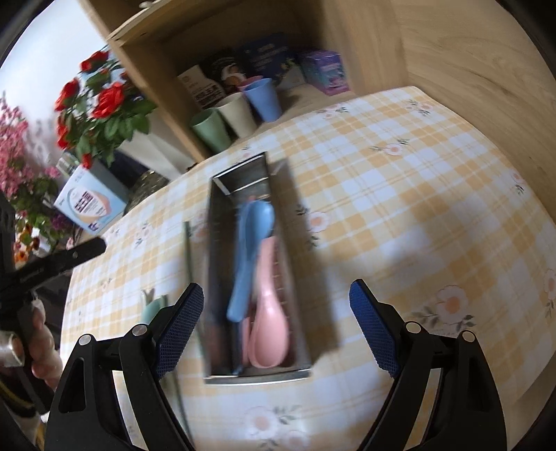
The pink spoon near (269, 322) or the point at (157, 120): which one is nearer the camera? The pink spoon near (269, 322) is closer to the camera.
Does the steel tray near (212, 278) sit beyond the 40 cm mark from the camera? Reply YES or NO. NO.
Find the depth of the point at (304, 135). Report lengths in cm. Around 35.9 cm.
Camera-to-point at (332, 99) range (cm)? The depth is 45.5 cm.
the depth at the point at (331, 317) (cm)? Estimated at 18.3 cm.
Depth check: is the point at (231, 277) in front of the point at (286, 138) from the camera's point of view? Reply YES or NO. YES.
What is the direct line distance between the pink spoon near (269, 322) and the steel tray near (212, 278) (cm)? Around 7.9 cm.
